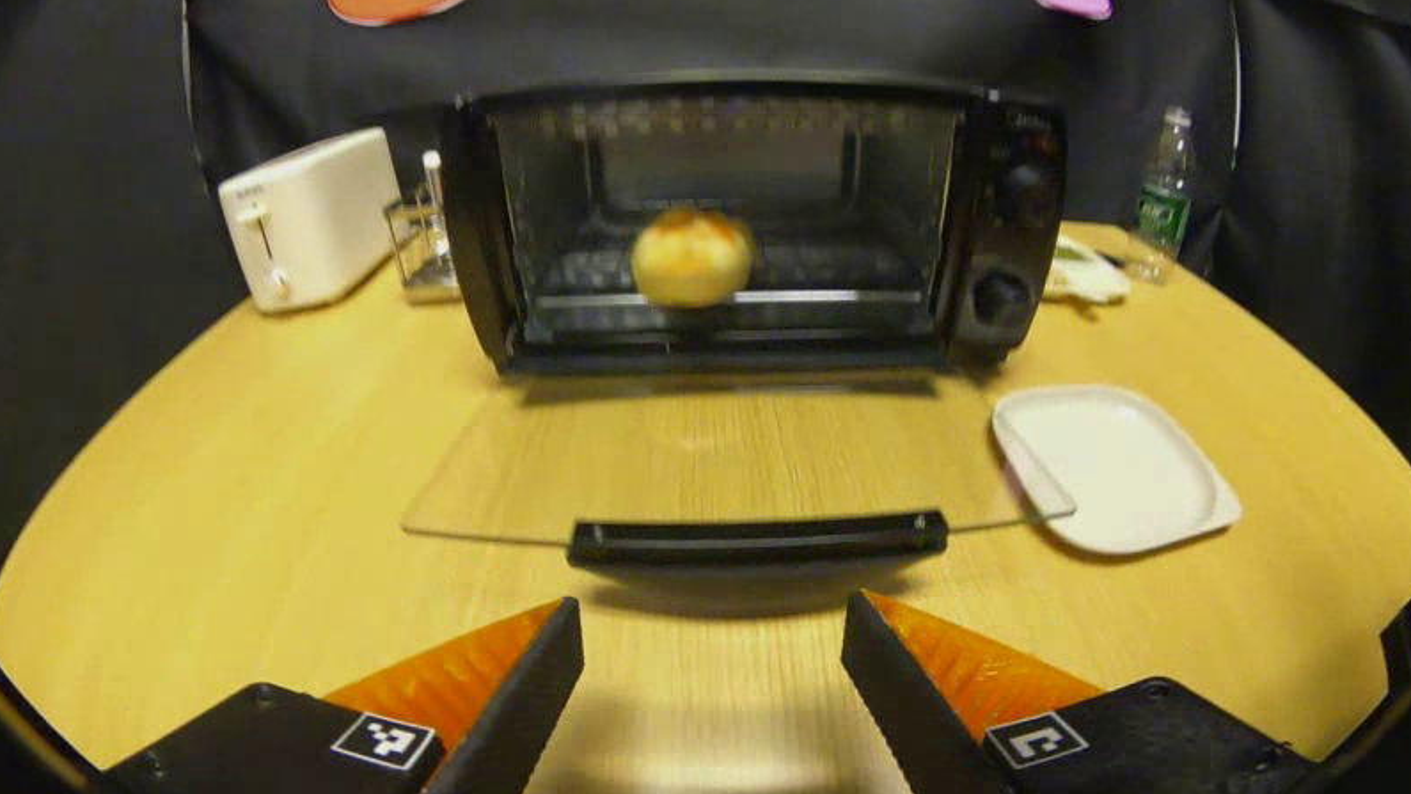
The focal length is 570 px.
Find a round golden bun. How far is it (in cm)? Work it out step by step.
Pixel: (693, 251)
Opposite edges: (632, 258), (751, 258)
Size in the image = 751 - 632 = 119 px
True size ≈ 6.1 cm
Distance from the camera = focal length × true size / size in the image = 570 × 6.1 / 119 = 29.2 cm
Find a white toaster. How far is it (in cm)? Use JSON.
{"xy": [306, 201], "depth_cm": 35.8}
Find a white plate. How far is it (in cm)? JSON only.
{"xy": [1110, 446], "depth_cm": 25.7}
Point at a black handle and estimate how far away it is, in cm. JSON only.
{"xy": [849, 535], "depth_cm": 16.9}
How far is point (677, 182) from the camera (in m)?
0.438
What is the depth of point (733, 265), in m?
0.286
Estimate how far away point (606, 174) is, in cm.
42.9
